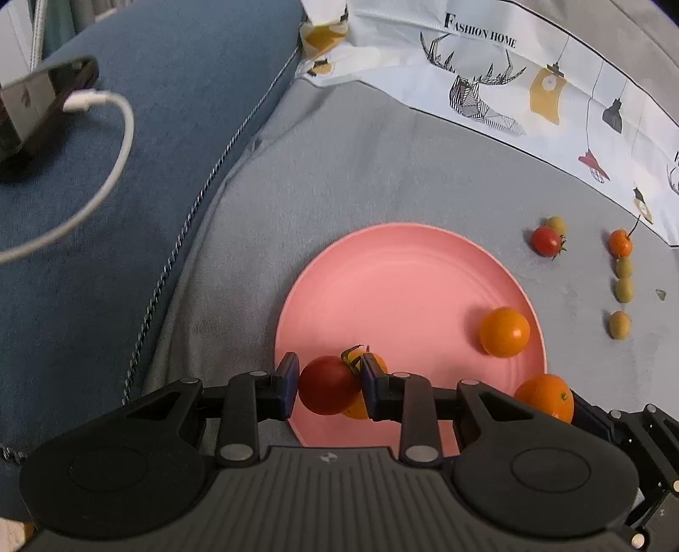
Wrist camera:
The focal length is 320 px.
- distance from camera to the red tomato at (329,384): 14 centimeters
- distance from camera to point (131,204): 14 centimeters
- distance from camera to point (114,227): 13 centimeters
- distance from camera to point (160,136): 15 centimeters
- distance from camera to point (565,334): 23 centimeters
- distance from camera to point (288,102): 32 centimeters
